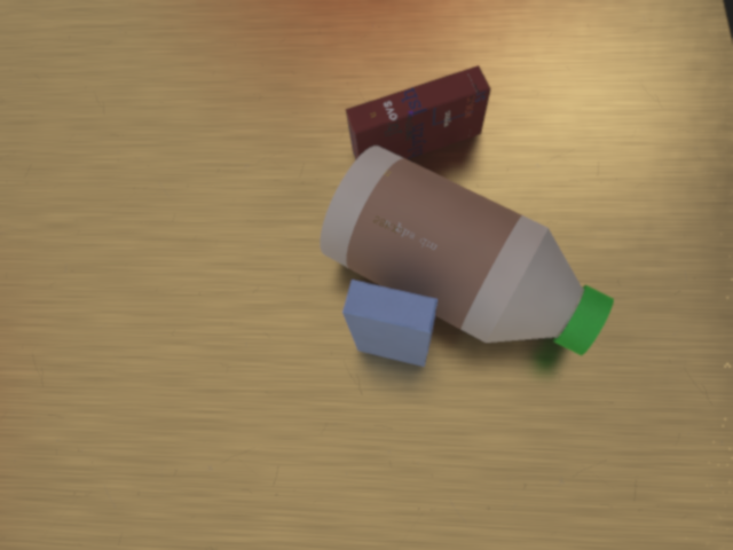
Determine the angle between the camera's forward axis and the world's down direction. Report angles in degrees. 20°
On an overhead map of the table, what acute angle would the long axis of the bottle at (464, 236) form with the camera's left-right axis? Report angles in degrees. 31°
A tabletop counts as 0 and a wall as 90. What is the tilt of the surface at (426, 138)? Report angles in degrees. 90°
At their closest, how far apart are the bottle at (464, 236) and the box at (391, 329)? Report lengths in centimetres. 0.6 centimetres
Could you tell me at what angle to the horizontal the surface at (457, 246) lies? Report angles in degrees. 15°
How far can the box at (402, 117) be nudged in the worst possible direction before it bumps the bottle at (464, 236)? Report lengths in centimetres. 1.1 centimetres
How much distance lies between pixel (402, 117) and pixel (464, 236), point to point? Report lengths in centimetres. 8.2 centimetres
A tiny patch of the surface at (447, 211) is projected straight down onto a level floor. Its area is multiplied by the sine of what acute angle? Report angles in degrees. 81°
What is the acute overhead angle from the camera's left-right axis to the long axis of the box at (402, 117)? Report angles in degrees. 19°
